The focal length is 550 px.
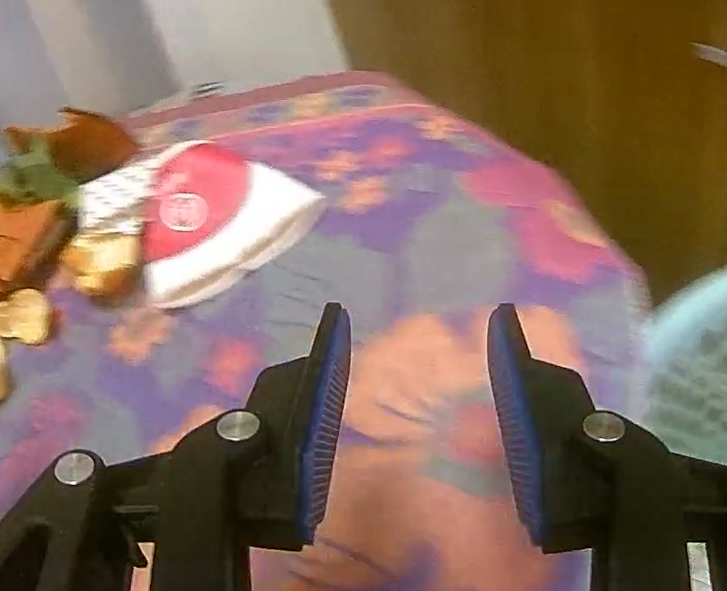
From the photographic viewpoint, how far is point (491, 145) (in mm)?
300

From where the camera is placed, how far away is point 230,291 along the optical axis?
0.268 metres

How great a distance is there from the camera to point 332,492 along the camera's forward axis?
0.599ft

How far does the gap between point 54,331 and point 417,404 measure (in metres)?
0.224

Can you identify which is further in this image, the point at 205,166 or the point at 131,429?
the point at 205,166

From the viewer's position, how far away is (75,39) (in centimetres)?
86.8

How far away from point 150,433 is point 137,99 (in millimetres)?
985

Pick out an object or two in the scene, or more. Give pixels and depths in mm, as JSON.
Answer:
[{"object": "wrapper", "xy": [220, 227], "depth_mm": 272}]

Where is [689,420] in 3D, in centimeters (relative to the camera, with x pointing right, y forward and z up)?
(21.0, 31.2, -9.2)

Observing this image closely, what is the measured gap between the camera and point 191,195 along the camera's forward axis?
0.906ft

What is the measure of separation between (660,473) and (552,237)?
182 millimetres

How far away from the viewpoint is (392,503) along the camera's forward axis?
0.173m

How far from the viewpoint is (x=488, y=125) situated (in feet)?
1.912

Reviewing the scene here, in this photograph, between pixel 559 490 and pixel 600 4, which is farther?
pixel 600 4

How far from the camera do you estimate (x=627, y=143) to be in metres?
0.407

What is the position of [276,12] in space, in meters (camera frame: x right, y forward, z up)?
(-0.139, 0.729, 0.411)

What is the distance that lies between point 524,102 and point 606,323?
1.200ft

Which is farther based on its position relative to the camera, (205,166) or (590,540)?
(205,166)
